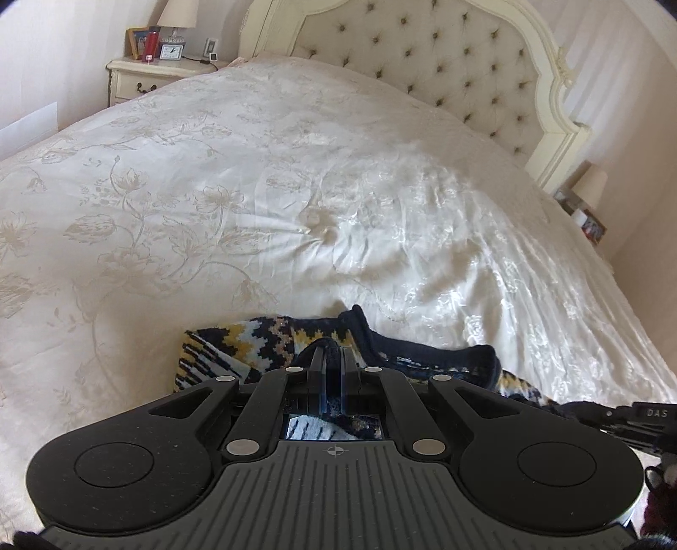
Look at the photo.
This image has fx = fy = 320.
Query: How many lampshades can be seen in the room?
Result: Two lampshades.
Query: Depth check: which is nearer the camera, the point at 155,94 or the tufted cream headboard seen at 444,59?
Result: the point at 155,94
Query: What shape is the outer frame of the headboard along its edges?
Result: It has a curved, sweeping outline.
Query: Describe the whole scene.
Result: A bedroom is seen from a camera above a black gripper, with a patterned knit garment lying on a cream floral bedspread. Behind the bed is a tufted cream headboard, with a lamp on each side. The bedside table on the left also holds a small clock and a picture frame.
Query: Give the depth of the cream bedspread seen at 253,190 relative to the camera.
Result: 41.3 centimetres
